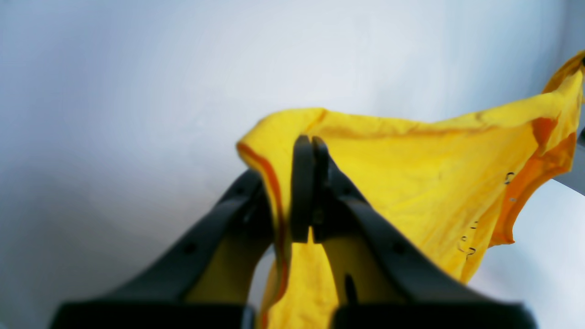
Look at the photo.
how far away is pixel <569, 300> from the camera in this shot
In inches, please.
19.3 in
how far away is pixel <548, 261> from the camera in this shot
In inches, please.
22.0 in
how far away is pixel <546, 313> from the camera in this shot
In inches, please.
18.9 in
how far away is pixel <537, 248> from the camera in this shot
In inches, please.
23.0 in
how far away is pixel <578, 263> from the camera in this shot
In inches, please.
21.3 in
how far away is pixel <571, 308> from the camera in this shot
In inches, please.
18.9 in
